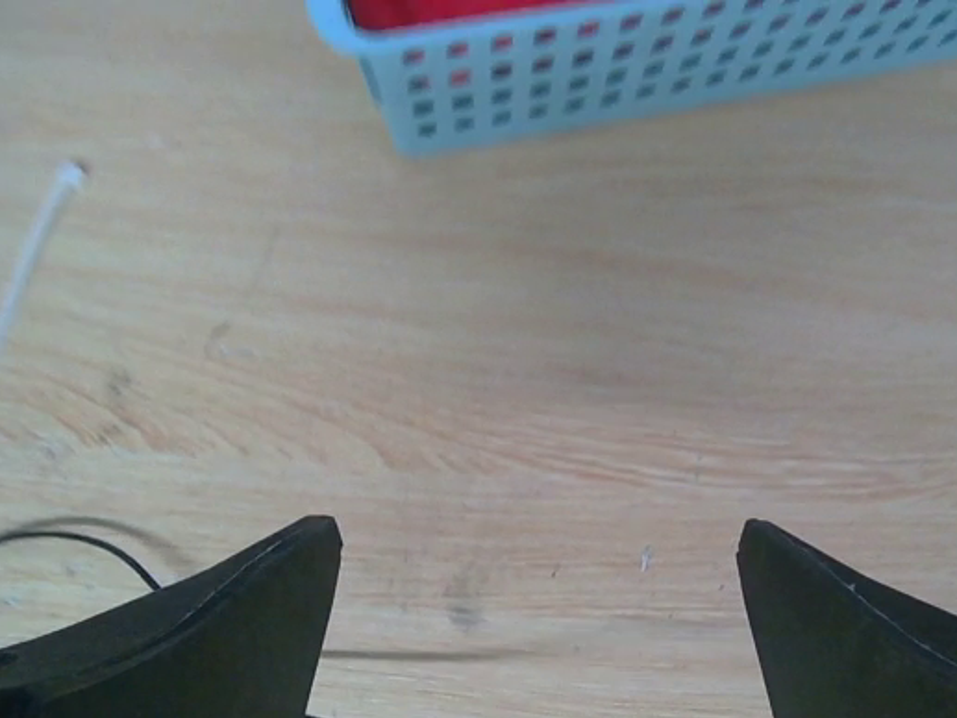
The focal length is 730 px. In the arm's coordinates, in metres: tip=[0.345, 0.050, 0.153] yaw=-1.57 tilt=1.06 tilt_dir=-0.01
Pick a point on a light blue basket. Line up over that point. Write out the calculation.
Light blue basket: pixel (474, 82)
Where the gripper would land: (541, 560)
Gap right in the image ~ -0.024 m
Gap up in the image ~ 0.166 m
Image right, in the arm's axes = (cos(yaw), sin(yaw)) = (cos(-1.57), sin(-1.57)) = (0.001, -1.000)
Image up, in the arm's axes = (-sin(yaw), cos(yaw)) = (1.000, 0.001)
Move = gap right * image right + gap up * image up = -0.024 * (0.001, -1.000) + 0.166 * (1.000, 0.001) = (0.166, 0.024) m
Target = tip + move = (0.345, 0.050) + (0.166, 0.024) = (0.511, 0.074) m
Length of the move = sqrt(0.166**2 + 0.024**2) = 0.168 m
Lined up to begin with (within 0.02 m)? 0.168 >= 0.02, so no
